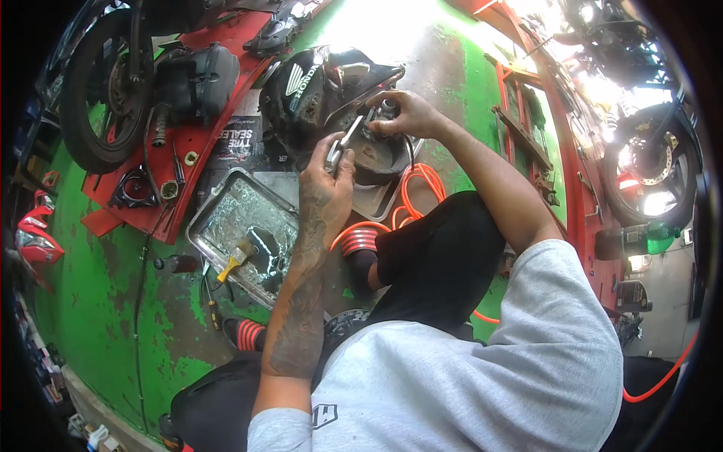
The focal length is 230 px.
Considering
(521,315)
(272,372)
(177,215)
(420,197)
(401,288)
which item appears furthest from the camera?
(420,197)

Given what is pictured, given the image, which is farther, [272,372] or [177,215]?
[177,215]

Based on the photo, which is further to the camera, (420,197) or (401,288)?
(420,197)

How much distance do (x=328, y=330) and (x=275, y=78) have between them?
663mm

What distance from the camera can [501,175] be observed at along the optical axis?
0.284 m

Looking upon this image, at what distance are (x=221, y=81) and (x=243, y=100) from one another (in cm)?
26.3

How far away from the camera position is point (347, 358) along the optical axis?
303 mm

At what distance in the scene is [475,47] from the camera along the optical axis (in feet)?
3.857

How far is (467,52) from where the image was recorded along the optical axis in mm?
1117

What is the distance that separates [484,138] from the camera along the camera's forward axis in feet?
3.244

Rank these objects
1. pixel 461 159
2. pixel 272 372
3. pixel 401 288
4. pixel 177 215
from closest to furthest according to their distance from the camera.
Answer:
pixel 272 372, pixel 461 159, pixel 401 288, pixel 177 215

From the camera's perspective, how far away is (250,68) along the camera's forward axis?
0.581 meters

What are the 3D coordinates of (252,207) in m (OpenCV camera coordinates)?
(-0.333, -0.065, 0.670)

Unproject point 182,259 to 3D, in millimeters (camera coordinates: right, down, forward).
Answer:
(-518, 93, 526)

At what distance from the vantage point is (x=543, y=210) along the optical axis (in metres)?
0.244

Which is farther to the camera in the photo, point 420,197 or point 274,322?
point 420,197

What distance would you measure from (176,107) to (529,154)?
5.154ft

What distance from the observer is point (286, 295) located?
29.5 cm

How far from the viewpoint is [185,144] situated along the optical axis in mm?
486

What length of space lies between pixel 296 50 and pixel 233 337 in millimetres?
1191

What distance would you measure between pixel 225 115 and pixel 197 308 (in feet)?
2.028

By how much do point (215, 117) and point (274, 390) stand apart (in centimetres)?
66.9

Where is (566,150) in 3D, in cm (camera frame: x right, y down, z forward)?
(57.5, -21.5, 41.6)
